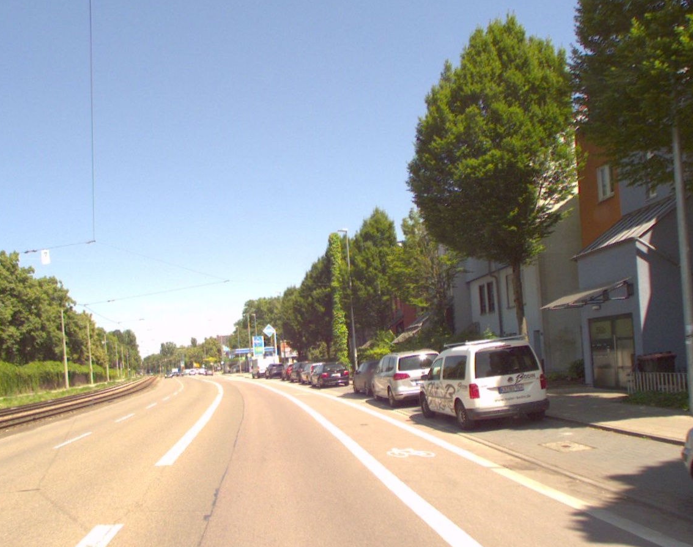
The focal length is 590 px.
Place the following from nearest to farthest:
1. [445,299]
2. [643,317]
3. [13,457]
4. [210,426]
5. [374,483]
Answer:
1. [374,483]
2. [13,457]
3. [210,426]
4. [643,317]
5. [445,299]

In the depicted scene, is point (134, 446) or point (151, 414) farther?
point (151, 414)

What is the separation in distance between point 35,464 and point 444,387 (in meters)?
9.04

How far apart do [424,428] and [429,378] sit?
1.77 m

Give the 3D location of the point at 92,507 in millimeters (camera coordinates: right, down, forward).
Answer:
(-2933, 2648, 6171)

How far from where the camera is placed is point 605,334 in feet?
62.2

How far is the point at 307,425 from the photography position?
1416 centimetres

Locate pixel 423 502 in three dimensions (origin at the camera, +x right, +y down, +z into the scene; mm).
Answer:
(834, 2530, 6574)

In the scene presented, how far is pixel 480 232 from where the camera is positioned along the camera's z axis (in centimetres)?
2200

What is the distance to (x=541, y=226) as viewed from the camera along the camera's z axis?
21.0m

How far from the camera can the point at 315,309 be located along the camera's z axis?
166 ft

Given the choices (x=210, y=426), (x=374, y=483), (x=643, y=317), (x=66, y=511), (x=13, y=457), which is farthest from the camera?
(x=643, y=317)

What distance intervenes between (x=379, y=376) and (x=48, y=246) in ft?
39.9

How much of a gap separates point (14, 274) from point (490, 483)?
67887 mm

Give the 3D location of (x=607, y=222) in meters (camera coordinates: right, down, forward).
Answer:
(8.78, -1.54, 22.93)

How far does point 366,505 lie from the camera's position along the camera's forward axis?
6.28 metres

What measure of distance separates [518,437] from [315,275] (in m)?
40.4

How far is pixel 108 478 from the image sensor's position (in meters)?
7.97

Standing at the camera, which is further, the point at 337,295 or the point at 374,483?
the point at 337,295

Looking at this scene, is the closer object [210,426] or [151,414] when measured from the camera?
[210,426]

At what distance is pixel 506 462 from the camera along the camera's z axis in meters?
9.41

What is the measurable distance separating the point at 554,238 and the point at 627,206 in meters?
6.08

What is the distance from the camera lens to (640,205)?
19.3m
